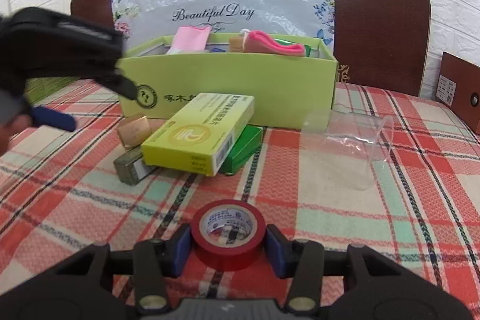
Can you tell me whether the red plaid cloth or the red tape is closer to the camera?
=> The red tape is the nearer one.
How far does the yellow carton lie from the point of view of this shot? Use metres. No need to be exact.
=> Somewhere near 0.21m.
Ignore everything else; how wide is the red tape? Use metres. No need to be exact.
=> 0.04m or so.
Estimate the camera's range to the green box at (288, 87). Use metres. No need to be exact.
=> The green box at (288, 87) sits about 0.27m away.
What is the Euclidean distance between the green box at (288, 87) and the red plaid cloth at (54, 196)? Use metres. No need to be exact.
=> That's roughly 0.27m.
